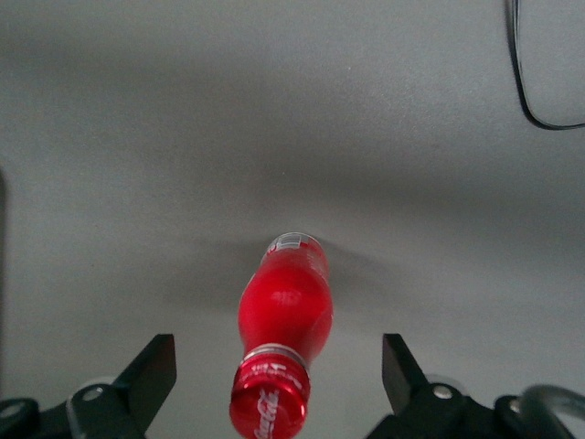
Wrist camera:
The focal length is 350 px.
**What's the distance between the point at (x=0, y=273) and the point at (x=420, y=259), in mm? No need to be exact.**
About 366 mm

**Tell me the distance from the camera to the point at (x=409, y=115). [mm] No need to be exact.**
About 280 mm

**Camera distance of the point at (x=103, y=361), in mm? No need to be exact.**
About 318 mm

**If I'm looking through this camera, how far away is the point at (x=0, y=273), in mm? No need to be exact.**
About 309 mm

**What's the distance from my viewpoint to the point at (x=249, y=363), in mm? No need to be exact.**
About 127 mm

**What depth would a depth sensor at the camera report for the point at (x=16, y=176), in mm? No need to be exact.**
About 296 mm

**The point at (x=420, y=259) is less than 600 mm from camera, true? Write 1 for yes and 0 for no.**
1

